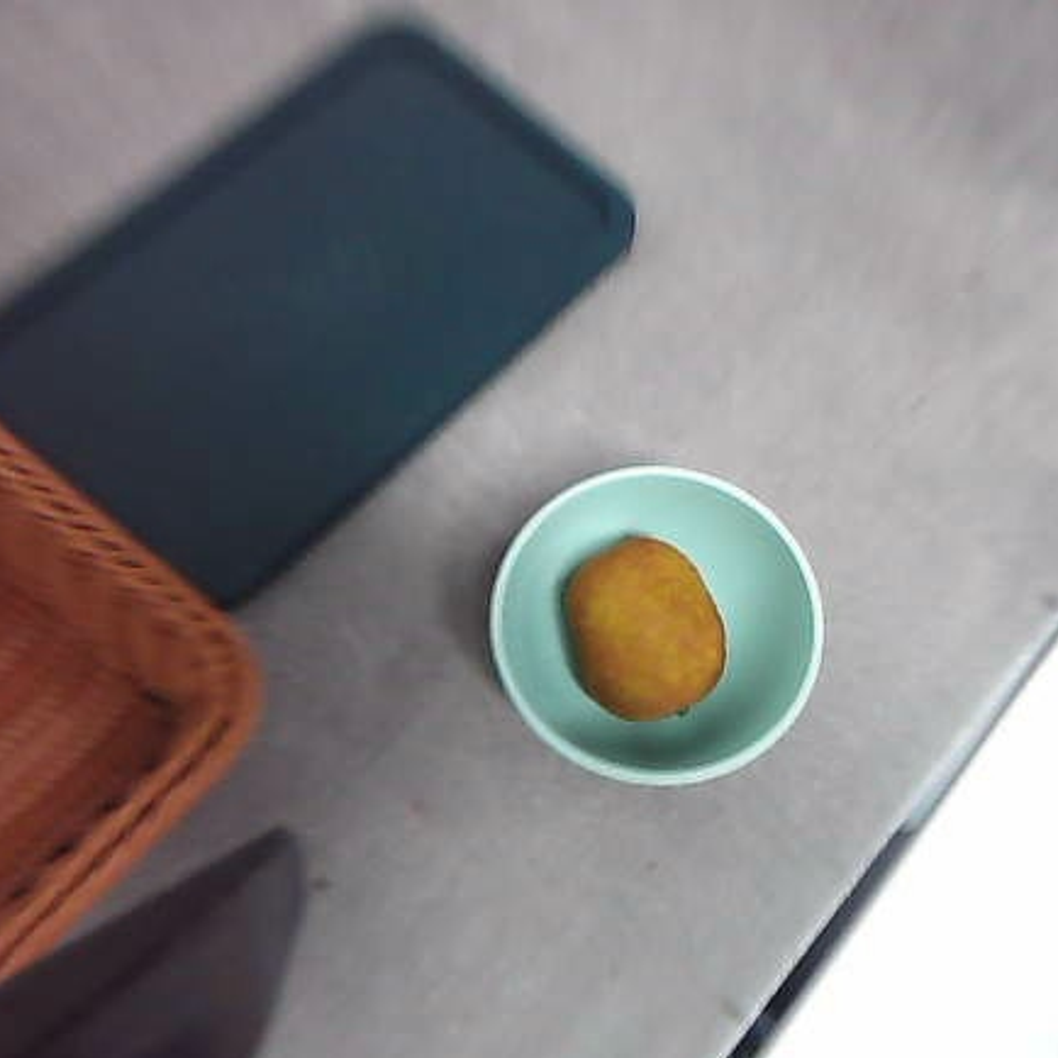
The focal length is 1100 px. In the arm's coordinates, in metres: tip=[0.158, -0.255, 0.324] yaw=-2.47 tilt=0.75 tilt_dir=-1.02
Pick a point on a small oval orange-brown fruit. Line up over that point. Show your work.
Small oval orange-brown fruit: pixel (647, 627)
Where the gripper would land: (612, 982)
Gap right in the image: about 0.009 m
Gap up in the image: about 0.122 m
Image right, in the arm's axes = (cos(yaw), sin(yaw)) = (cos(-2.47), sin(-2.47)) = (-0.783, -0.622)
Image up, in the arm's axes = (-sin(yaw), cos(yaw)) = (0.622, -0.783)
Move = gap right * image right + gap up * image up = 0.009 * (-0.783, -0.622) + 0.122 * (0.622, -0.783) = (0.069, -0.101) m
Goal = tip + move = (0.158, -0.255) + (0.069, -0.101) = (0.227, -0.356) m
Length of the move = sqrt(0.069^2 + (-0.101)^2) = 0.122 m
Lined up already (within 0.02 m)? 0.122 >= 0.02, so no
